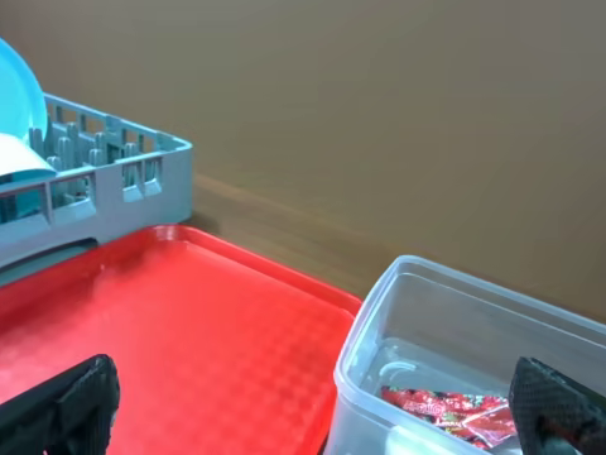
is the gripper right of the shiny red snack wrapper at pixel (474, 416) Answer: no
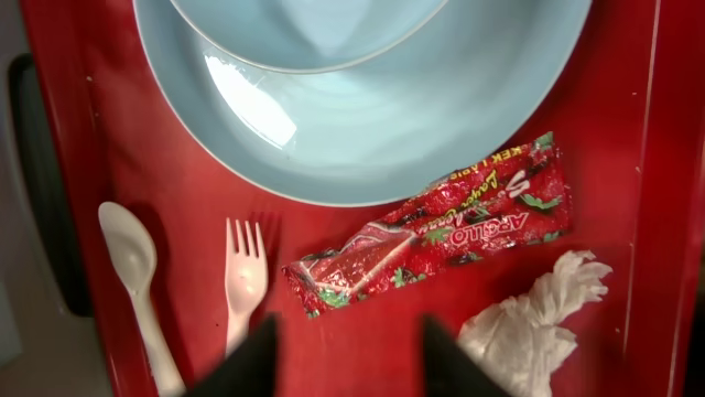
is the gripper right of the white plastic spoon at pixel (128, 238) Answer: yes
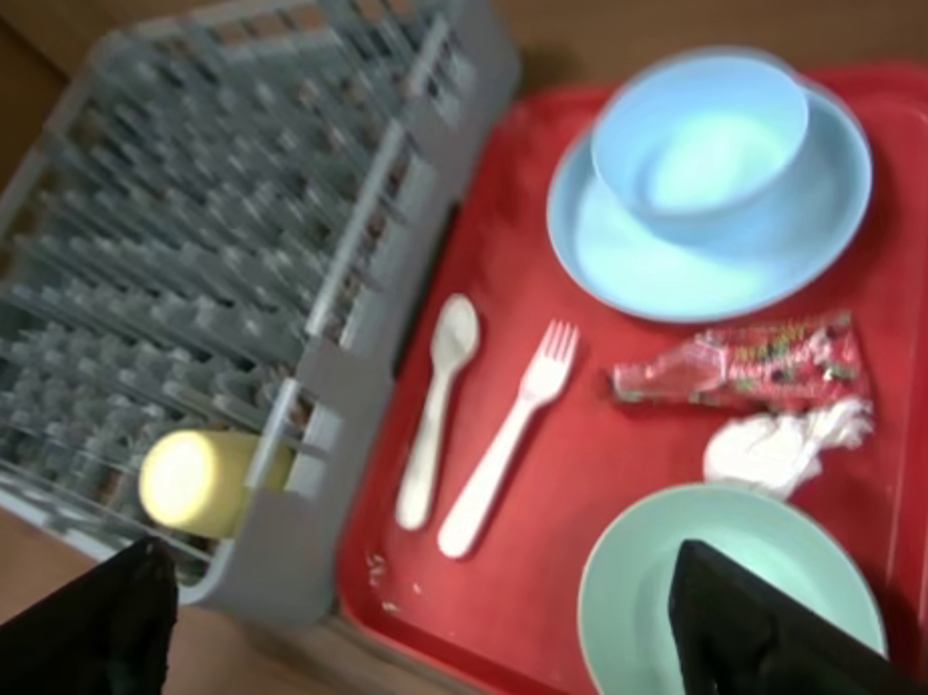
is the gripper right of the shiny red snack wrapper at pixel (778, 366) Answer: no
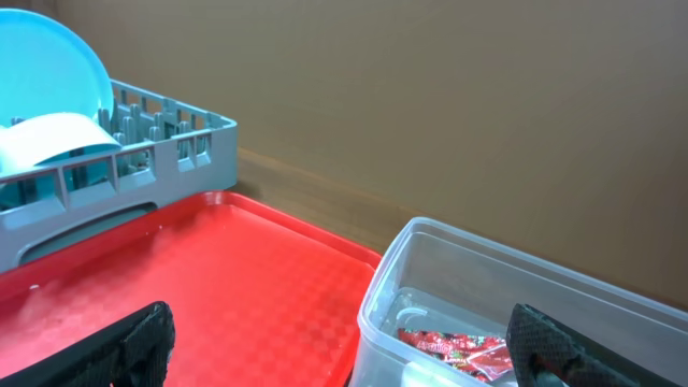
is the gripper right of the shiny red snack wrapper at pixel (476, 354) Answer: no
